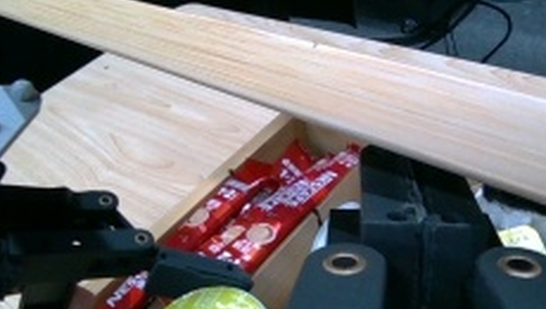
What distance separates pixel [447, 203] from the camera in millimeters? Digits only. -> 83
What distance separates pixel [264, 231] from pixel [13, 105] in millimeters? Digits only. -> 145
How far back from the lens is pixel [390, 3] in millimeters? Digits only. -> 1678
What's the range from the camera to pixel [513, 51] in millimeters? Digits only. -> 1508
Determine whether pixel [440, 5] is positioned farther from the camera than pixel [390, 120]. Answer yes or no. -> yes
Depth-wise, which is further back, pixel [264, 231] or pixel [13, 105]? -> pixel [264, 231]
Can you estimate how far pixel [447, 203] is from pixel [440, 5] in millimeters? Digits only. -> 1725
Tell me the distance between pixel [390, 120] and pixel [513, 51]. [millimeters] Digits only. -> 1632
